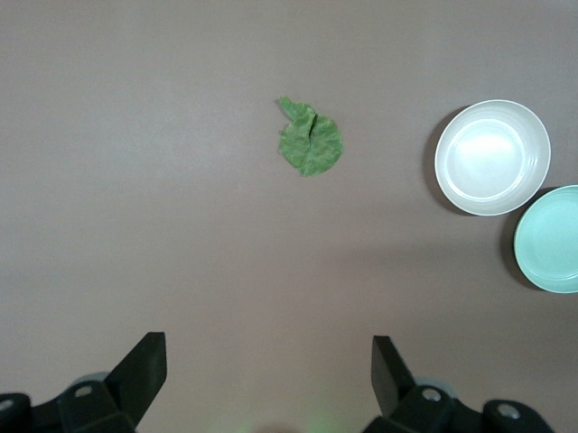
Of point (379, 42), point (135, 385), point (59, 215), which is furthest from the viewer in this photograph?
point (59, 215)

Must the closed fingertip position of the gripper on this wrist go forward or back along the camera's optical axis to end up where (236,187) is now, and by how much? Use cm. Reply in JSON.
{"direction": "forward", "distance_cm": 47.4}

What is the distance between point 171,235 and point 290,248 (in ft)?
0.736

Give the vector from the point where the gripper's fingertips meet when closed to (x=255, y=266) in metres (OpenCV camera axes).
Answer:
(-0.059, 0.025, 0.497)

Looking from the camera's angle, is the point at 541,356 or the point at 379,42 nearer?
the point at 379,42

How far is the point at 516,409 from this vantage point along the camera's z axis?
9.4 centimetres

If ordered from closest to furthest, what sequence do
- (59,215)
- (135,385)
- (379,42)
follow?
(135,385) → (379,42) → (59,215)

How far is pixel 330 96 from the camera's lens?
2.007 feet

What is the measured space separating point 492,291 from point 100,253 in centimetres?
74.9

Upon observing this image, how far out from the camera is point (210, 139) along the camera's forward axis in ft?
2.053

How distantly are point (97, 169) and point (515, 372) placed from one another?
89.1 cm

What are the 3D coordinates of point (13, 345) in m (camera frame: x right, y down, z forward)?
(-0.554, 0.249, 0.692)

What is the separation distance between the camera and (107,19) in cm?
59.7

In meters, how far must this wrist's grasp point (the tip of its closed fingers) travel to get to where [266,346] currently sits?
0.555

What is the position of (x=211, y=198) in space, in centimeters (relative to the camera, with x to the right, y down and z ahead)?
(-14.7, -4.1, 64.2)

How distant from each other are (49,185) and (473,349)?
2.844 feet

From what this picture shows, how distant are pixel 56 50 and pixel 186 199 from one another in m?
0.340

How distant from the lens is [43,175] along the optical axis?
0.639 metres

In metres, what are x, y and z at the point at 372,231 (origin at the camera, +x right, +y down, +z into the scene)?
(0.149, 0.020, 0.647)

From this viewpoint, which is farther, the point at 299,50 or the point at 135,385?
the point at 299,50

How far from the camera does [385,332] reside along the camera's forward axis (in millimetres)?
678

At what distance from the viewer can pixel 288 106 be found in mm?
612

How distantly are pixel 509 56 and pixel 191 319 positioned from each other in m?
0.748

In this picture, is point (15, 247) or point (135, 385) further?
point (15, 247)

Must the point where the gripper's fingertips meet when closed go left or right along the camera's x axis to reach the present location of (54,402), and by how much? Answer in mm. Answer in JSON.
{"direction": "left", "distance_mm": 61}

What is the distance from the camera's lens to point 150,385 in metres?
0.134

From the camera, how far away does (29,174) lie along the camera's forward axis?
25.17 inches
